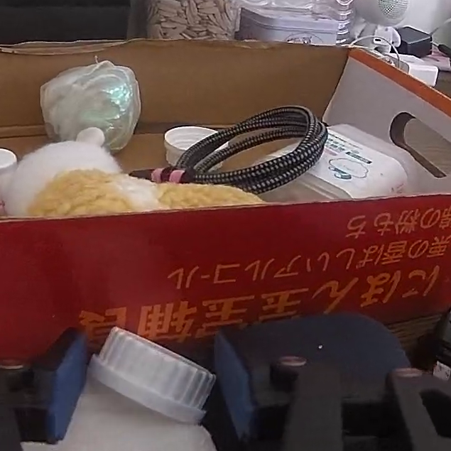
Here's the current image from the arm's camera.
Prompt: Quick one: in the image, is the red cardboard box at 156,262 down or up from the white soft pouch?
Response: Up.

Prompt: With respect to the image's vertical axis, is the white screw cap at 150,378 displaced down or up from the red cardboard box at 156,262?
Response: Down.

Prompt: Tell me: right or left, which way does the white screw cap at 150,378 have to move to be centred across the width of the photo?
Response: Right.

